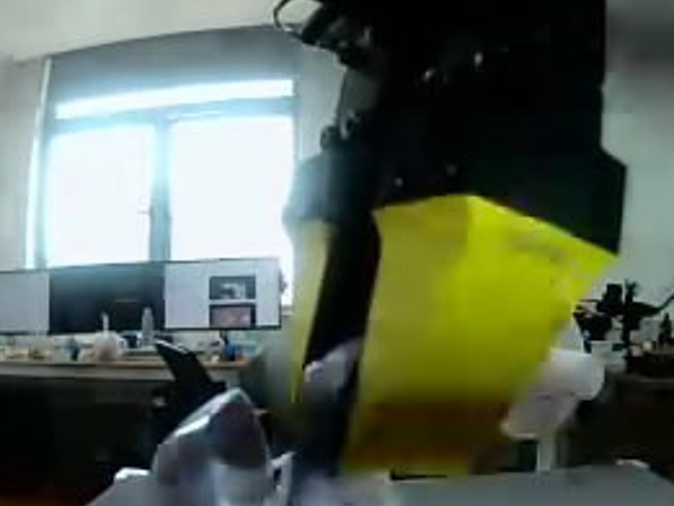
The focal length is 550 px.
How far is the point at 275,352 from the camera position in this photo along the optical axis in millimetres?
2510

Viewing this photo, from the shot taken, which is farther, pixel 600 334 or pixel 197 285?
pixel 197 285

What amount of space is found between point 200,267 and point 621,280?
2234 millimetres

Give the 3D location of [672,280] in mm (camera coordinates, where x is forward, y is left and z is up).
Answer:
(2687, -1917, -91)

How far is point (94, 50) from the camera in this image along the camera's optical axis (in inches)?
119.84

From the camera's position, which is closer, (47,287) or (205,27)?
(47,287)

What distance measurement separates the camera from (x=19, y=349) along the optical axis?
2.360 m

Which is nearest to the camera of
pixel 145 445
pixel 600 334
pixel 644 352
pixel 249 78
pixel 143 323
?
pixel 644 352

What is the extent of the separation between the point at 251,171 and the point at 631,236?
2169 millimetres

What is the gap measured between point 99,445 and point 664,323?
10.156 feet

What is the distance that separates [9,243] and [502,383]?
134.88 inches

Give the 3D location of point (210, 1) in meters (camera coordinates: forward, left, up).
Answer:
(2.673, 0.665, 1.384)

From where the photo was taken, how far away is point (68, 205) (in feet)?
9.928

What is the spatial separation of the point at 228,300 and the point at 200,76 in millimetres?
1403

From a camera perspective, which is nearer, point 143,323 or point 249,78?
point 143,323

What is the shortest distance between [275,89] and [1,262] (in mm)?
1921

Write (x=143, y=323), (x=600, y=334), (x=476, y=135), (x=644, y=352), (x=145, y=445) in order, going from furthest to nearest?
(x=145, y=445), (x=143, y=323), (x=600, y=334), (x=644, y=352), (x=476, y=135)

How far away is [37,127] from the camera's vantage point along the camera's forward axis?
294.6 cm

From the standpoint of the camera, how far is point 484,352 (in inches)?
2.63

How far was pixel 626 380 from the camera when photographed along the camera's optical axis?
4.743 ft

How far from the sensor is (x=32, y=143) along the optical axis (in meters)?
2.933

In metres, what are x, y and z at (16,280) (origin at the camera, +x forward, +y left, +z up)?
(2.496, 1.672, -0.092)

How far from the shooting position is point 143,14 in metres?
2.684
